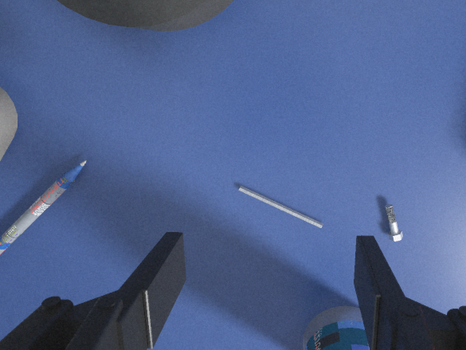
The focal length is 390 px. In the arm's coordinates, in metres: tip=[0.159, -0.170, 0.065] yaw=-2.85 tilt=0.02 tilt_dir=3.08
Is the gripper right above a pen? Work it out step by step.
Pen: at (29, 216)
Spot straight below the gripper: (277, 179)
Offset right in the image: about -0.158 m
Offset up in the image: about -0.025 m
Image right, in the arm's axes = (cos(yaw), sin(yaw)) = (cos(-2.85), sin(-2.85)) = (-0.958, -0.287)
Image up, in the arm's axes = (-sin(yaw), cos(yaw)) = (0.287, -0.958)
Move = offset right * image right + offset up * image up = -0.158 * (-0.958, -0.287) + (-0.025) * (0.287, -0.958) = (0.144, 0.069) m
Target = tip + move = (0.159, -0.170) + (0.144, 0.069) = (0.303, -0.101) m
Distance to move = sqrt(0.144^2 + 0.069^2) = 0.160 m
Lined up (within 0.02 m)? 0.160 >= 0.02, so no
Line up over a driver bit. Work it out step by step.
Driver bit: at (280, 206)
Spot straight below the gripper: (277, 179)
Offset right in the image: about 0.002 m
Offset up in the image: about -0.017 m
Image right, in the arm's axes = (cos(yaw), sin(yaw)) = (cos(-2.85), sin(-2.85)) = (-0.958, -0.287)
Image up, in the arm's axes = (-sin(yaw), cos(yaw)) = (0.287, -0.958)
Move = offset right * image right + offset up * image up = 0.002 * (-0.958, -0.287) + (-0.017) * (0.287, -0.958) = (-0.007, 0.016) m
Target = tip + move = (0.159, -0.170) + (-0.007, 0.016) = (0.152, -0.154) m
Distance to move = sqrt((-0.007)^2 + 0.016^2) = 0.017 m
Lined up before the move (within 0.02 m)? 0.017 < 0.02, so yes
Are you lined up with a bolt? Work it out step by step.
Bolt: at (393, 224)
Spot straight below the gripper: (277, 179)
Offset right in the image: about 0.073 m
Offset up in the image: about -0.027 m
Image right, in the arm's axes = (cos(yaw), sin(yaw)) = (cos(-2.85), sin(-2.85)) = (-0.958, -0.287)
Image up, in the arm's axes = (-sin(yaw), cos(yaw)) = (0.287, -0.958)
Move = offset right * image right + offset up * image up = 0.073 * (-0.958, -0.287) + (-0.027) * (0.287, -0.958) = (-0.078, 0.005) m
Target = tip + move = (0.159, -0.170) + (-0.078, 0.005) = (0.081, -0.165) m
Distance to move = sqrt((-0.078)^2 + 0.005^2) = 0.078 m
Lined up (within 0.02 m)? 0.078 >= 0.02, so no
